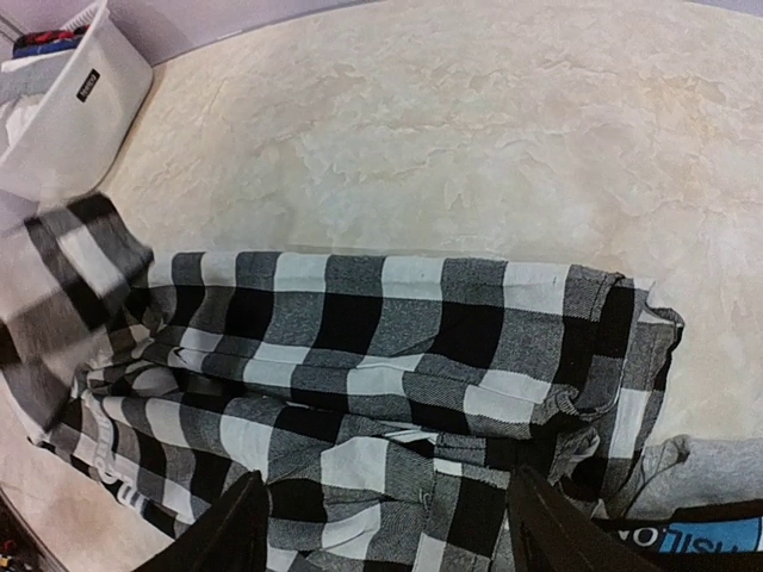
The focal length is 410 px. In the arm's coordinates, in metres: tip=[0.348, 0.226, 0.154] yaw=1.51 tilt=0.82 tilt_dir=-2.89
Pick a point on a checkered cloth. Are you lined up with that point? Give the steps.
Checkered cloth: pixel (385, 386)
Where the gripper would land if it went straight down: (459, 453)
Offset right in the picture ≈ -0.044 m
Offset up in the picture ≈ 0.039 m
Picture right, in the arm's axes = (cos(yaw), sin(yaw)) = (cos(1.51), sin(1.51)) = (0.061, 0.998)
Picture up, in the arm's axes = (-sin(yaw), cos(yaw)) = (-0.998, 0.061)
Move = offset right × picture right + offset up × picture up = -0.044 × (0.061, 0.998) + 0.039 × (-0.998, 0.061) = (-0.042, -0.042) m
New position = tip + move = (0.348, 0.226) + (-0.042, -0.042) = (0.306, 0.184) m
Length of the move = √((-0.042)² + (-0.042)²) = 0.059 m
Lined up (within 0.02 m)? 0.059 ≥ 0.02, so no
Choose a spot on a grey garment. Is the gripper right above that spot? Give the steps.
Grey garment: pixel (682, 473)
Where the gripper would land if it went straight down: (459, 453)
Offset right in the picture ≈ 0.115 m
Offset up in the picture ≈ -0.023 m
Picture right, in the arm's axes = (cos(yaw), sin(yaw)) = (cos(1.51), sin(1.51)) = (0.061, 0.998)
Picture up, in the arm's axes = (-sin(yaw), cos(yaw)) = (-0.998, 0.061)
Move = offset right × picture right + offset up × picture up = 0.115 × (0.061, 0.998) + (-0.023) × (-0.998, 0.061) = (0.030, 0.113) m
New position = tip + move = (0.348, 0.226) + (0.030, 0.113) = (0.378, 0.339) m
Length of the move = √(0.030² + 0.113²) = 0.117 m
Lined up (within 0.02 m)? 0.117 ≥ 0.02, so no
